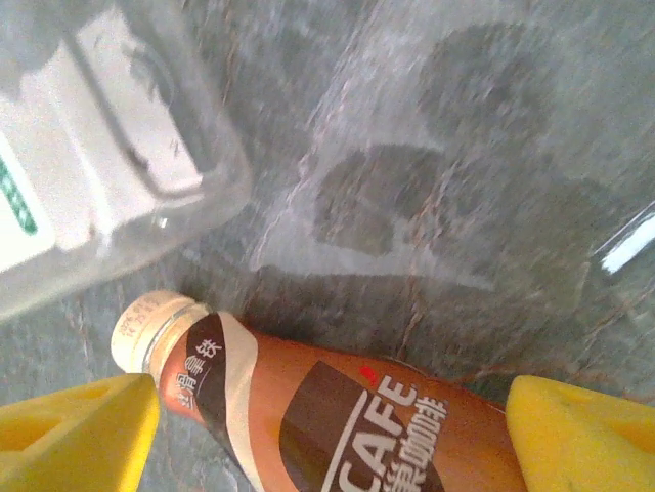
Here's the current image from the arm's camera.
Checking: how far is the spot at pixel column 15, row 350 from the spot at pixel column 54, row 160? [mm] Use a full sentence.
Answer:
The spot at pixel column 15, row 350 and the spot at pixel column 54, row 160 sit about 191 mm from each other.
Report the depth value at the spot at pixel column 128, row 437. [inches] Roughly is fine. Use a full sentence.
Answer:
The spot at pixel column 128, row 437 sits 3 in from the camera.
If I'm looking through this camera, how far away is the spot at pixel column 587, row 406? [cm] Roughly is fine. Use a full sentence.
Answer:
The distance from the camera to the spot at pixel column 587, row 406 is 7 cm.
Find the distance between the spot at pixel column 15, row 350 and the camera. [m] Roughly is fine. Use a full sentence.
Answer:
The spot at pixel column 15, row 350 is at a depth of 0.22 m.
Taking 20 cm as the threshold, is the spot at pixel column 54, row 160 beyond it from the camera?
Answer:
No.
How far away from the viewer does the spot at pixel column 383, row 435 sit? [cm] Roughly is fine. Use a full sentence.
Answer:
Looking through the camera, the spot at pixel column 383, row 435 is about 9 cm away.
